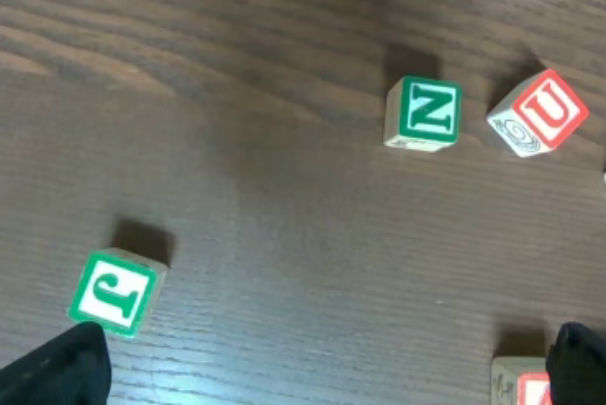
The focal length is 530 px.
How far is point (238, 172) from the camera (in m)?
0.266
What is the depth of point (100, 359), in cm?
9.5
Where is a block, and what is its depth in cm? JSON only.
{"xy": [541, 110], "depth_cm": 25.7}
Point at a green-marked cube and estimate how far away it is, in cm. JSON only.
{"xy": [122, 277], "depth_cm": 22.5}
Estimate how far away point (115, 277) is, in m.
0.225
